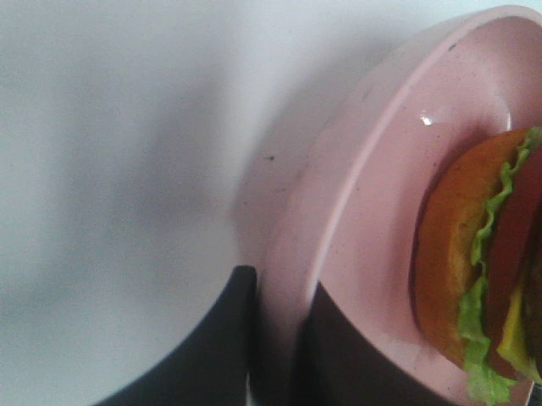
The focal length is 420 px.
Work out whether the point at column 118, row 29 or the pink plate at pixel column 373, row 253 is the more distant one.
the pink plate at pixel column 373, row 253
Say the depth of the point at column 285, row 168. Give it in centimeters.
around 14.7 centimeters
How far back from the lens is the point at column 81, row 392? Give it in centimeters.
around 11.8 centimeters
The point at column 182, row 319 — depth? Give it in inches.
around 5.2 inches
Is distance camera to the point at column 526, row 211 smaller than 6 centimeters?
no
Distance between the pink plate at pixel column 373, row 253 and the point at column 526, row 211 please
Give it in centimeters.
around 4.9 centimeters
